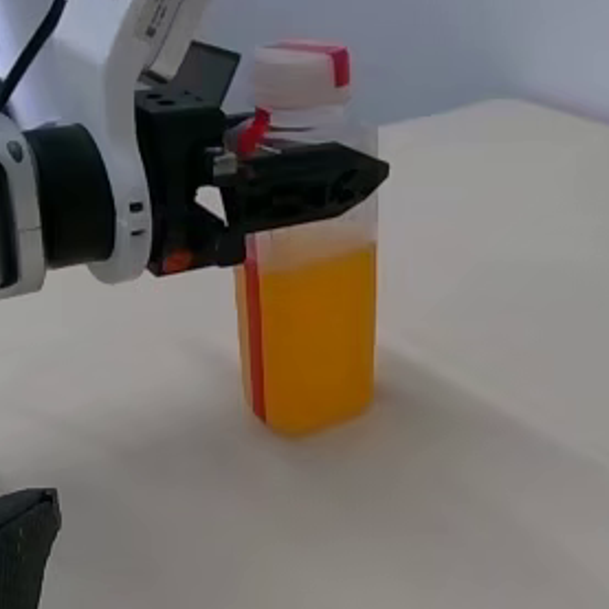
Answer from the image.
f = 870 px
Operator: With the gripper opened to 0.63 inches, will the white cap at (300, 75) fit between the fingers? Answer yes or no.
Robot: no
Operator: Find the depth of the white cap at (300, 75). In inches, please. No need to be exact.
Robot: 13 inches
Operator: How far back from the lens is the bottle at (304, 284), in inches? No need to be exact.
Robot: 14 inches
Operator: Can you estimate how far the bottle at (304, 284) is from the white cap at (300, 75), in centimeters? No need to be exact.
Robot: 8 centimeters
